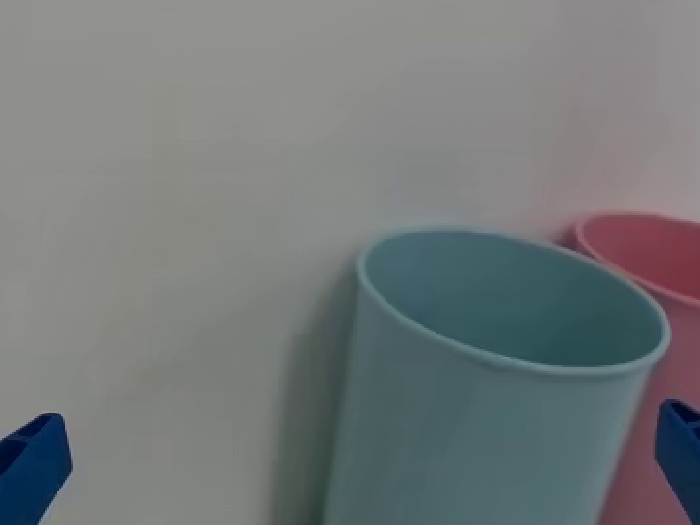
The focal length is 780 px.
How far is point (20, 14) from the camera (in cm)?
31.9
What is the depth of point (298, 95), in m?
0.399
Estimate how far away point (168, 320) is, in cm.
40.3
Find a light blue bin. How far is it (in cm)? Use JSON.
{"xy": [482, 425], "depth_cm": 35.0}
